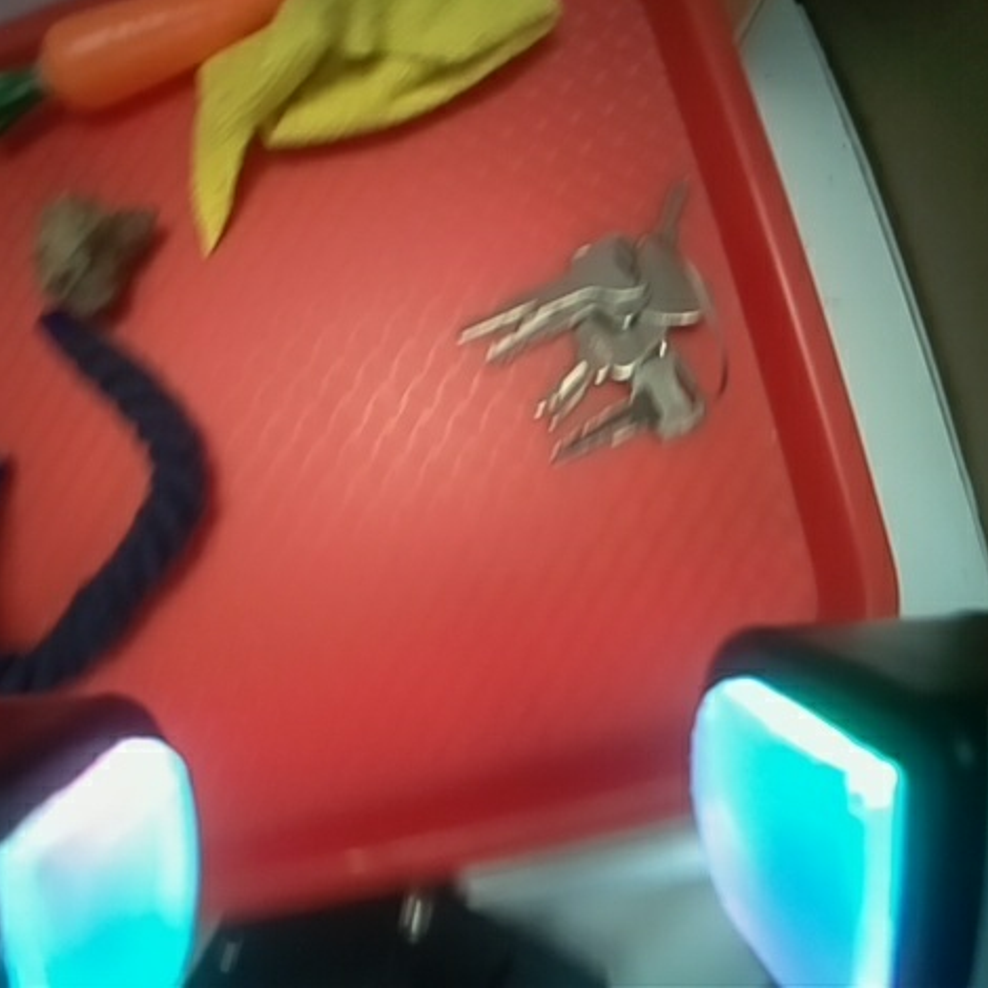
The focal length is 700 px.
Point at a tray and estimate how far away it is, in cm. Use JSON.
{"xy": [421, 661], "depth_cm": 21.3}
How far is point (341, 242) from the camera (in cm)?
22.0
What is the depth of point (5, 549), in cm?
21.9
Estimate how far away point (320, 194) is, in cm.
22.1
